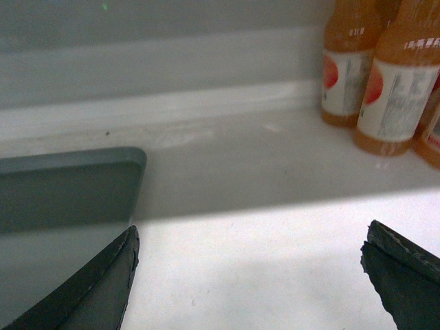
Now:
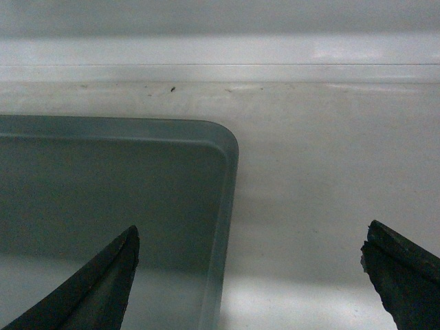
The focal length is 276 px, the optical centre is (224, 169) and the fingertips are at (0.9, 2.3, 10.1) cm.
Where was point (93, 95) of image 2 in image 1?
[47, 143]
